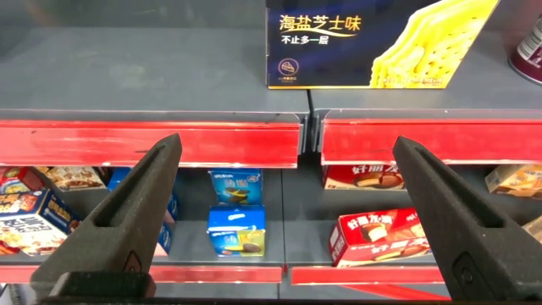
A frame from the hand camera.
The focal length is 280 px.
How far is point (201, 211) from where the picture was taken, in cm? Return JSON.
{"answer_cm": 60.2}
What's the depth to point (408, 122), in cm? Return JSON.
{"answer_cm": 23.2}
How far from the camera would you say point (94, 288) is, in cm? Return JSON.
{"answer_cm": 5.8}
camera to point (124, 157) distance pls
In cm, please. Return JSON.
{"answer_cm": 24.2}
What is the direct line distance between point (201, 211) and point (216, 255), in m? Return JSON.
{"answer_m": 0.104}
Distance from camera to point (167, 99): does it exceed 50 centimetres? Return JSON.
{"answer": false}
